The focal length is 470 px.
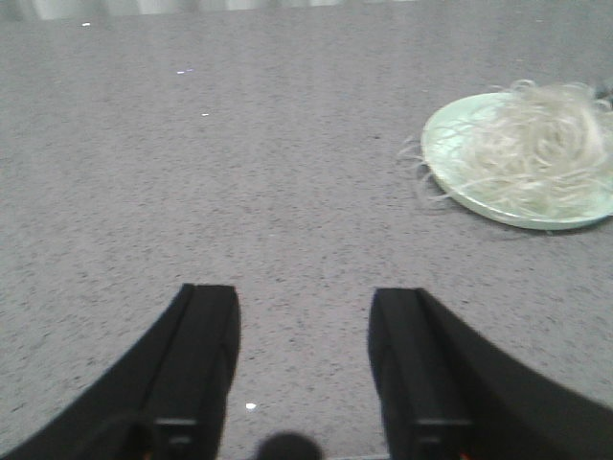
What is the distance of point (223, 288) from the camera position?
0.361 ft

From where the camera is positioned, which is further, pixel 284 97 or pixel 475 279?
pixel 284 97

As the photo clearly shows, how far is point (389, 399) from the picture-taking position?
0.092 m

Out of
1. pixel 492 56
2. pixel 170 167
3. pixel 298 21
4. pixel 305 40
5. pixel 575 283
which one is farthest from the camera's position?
pixel 298 21

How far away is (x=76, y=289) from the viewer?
35.6 cm

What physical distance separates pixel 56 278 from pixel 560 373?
362mm

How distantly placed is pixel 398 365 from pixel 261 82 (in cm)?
51.2

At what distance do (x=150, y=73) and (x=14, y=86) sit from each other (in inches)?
6.45

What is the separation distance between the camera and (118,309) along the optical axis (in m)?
0.343

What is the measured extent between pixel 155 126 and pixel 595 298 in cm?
43.0

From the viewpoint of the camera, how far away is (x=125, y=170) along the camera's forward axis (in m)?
0.455

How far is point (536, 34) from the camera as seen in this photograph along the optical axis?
0.625 m

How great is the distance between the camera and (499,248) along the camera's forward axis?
14.54 inches

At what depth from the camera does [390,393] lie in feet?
0.304

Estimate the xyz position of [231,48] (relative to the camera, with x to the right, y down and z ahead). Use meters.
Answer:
(-0.101, -0.214, 0.629)

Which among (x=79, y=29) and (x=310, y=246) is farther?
(x=79, y=29)

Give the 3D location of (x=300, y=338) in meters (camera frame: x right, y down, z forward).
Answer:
(-0.005, 0.088, 0.320)

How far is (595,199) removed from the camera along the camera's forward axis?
14.61 inches

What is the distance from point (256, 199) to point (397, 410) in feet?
1.117

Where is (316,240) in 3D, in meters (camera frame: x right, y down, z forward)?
(0.008, 0.026, 0.383)

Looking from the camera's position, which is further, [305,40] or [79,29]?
[79,29]

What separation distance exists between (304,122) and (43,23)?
48.3 centimetres

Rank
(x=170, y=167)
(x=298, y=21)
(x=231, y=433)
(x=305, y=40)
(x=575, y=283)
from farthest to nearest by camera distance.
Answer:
(x=298, y=21) → (x=305, y=40) → (x=170, y=167) → (x=575, y=283) → (x=231, y=433)
